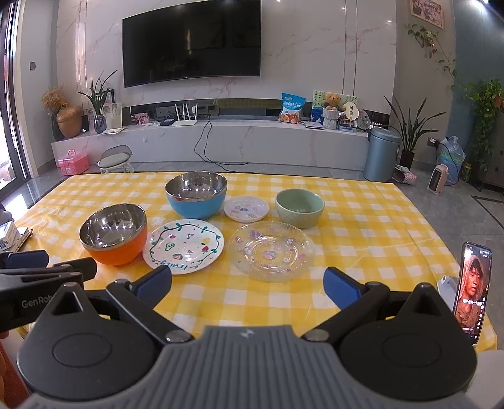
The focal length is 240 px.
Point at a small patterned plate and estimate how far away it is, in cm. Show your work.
Position in the image: (246, 208)
Edge pixels: (223, 209), (269, 209)
Size in pixels = 269 - 223 = 46 px
Actual size ≈ 9.8 cm
Distance = focal length · actual size / size in pixels = 240 · 9.8 / 46 = 51.1 cm
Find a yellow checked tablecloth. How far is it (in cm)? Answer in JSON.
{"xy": [362, 220], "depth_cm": 47.4}
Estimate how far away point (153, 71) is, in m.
1.543
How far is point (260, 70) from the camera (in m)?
1.518
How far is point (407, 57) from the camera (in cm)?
133.8
